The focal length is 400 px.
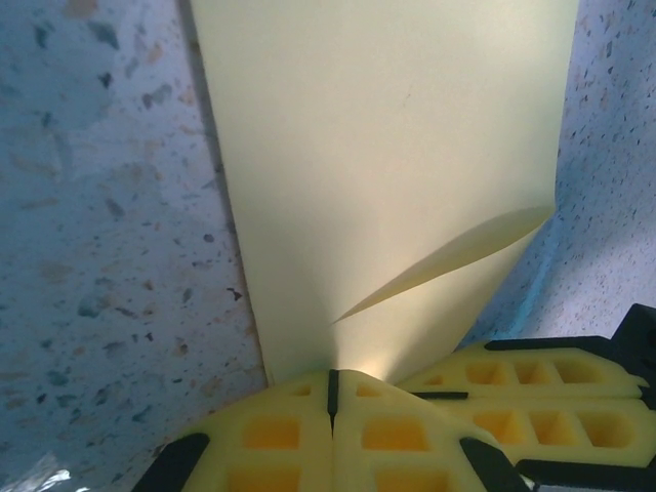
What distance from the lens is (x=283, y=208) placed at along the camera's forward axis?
0.226ft

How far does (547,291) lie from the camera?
0.16m

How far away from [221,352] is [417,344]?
62 millimetres

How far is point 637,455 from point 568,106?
0.09 metres

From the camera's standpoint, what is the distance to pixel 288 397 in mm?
76

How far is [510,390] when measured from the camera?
0.341 feet

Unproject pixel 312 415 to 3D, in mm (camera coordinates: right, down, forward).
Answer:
(-3, 30, 69)

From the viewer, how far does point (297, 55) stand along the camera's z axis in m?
0.06

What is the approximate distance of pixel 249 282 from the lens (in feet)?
0.23

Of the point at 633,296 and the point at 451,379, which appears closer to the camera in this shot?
the point at 451,379

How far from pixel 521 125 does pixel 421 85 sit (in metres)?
0.04

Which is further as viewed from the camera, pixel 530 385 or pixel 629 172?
pixel 629 172

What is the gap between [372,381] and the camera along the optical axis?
82 mm

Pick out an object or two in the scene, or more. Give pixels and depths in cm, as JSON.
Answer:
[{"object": "paper", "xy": [390, 154], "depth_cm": 8.0}]

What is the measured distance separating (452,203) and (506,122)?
0.03 m

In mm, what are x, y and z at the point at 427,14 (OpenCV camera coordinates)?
(18, -42, 72)

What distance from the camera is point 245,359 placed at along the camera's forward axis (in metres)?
0.08

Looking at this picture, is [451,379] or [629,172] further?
[629,172]
